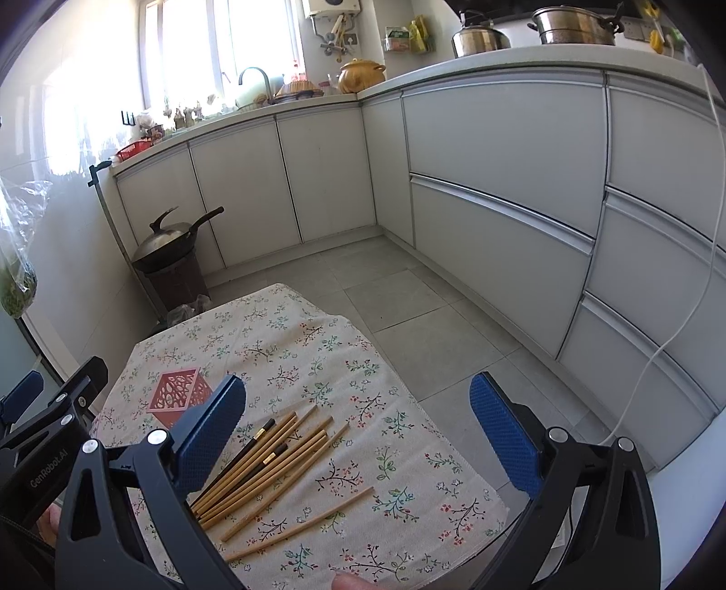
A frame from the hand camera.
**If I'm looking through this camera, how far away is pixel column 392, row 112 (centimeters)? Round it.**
89cm

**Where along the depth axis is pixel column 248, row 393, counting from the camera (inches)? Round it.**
16in

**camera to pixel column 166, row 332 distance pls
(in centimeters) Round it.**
57cm

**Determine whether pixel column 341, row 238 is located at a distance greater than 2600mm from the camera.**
No

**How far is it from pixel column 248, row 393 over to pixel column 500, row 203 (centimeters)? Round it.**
69cm

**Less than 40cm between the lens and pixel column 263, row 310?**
No

